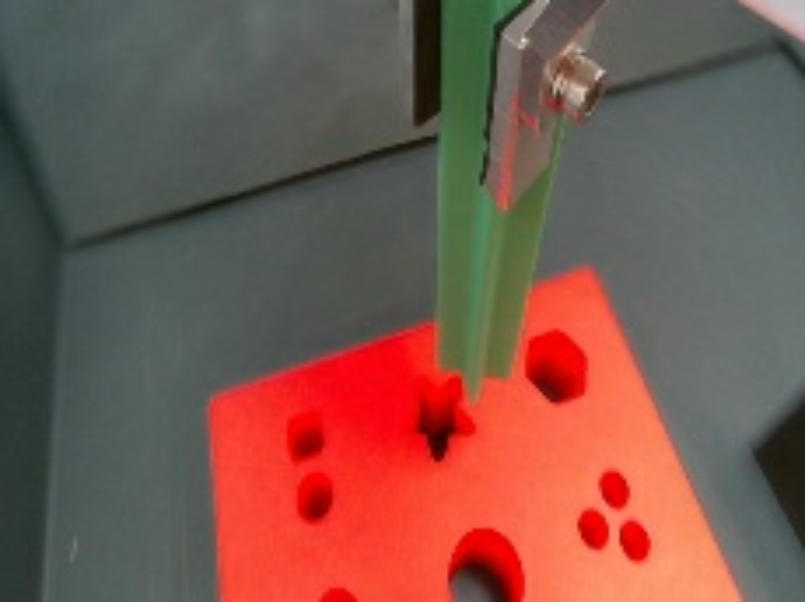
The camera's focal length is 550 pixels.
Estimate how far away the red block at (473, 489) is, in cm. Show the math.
Physical span ≈ 23.3 cm
Edge pixels: (218, 504), (683, 478)
Apparent span = √((683 − 218)² + (504 − 478)²) = 466 px
Distance from the camera = focal length × physical span / apparent span = 550 × 23.3 / 466 = 27.5 cm
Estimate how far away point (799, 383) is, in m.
0.363
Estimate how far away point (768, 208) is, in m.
0.435
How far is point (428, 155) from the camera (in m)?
0.447
